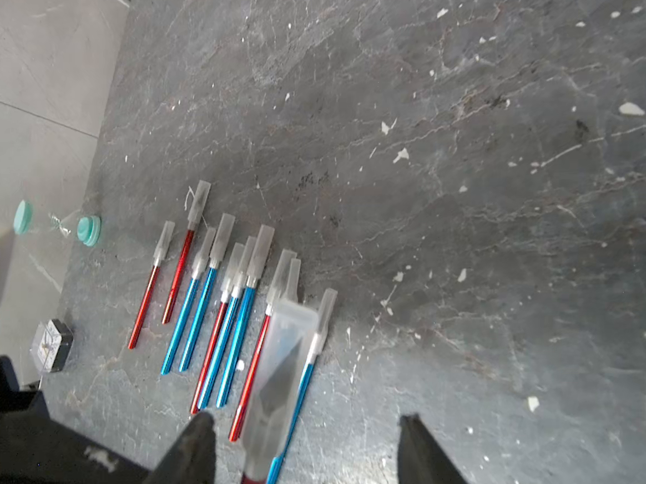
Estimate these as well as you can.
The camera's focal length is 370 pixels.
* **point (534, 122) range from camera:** 19.5 cm
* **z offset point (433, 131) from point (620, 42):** 5.3 cm
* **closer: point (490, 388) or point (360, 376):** point (490, 388)
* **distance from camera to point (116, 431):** 41.2 cm
